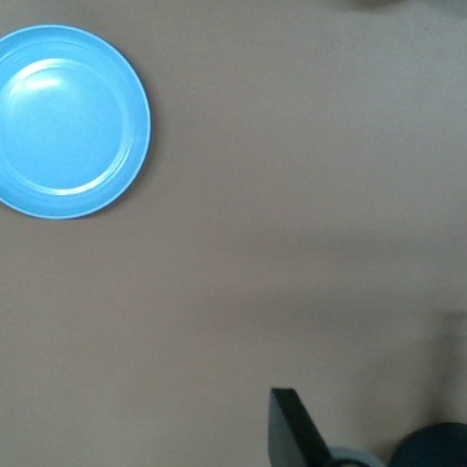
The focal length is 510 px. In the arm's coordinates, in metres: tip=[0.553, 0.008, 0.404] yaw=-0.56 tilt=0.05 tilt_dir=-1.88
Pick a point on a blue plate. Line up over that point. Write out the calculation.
Blue plate: pixel (53, 113)
Where the gripper would land: (141, 209)
Error right in the picture ≈ -0.091 m
Error up in the picture ≈ 0.106 m
Picture right, in the arm's axes = (cos(yaw), sin(yaw)) = (cos(-0.56), sin(-0.56)) = (0.847, -0.531)
Picture up, in the arm's axes = (-sin(yaw), cos(yaw)) = (0.531, 0.847)
Move = error right × picture right + error up × picture up = -0.091 × (0.847, -0.531) + 0.106 × (0.531, 0.847) = (-0.021, 0.138) m
Target = tip + move = (0.553, 0.008) + (-0.021, 0.138) = (0.532, 0.146) m
Distance to move = √((-0.021)² + 0.138²) = 0.140 m
Lined up already (within 0.02 m)? 0.140 ≥ 0.02, so no
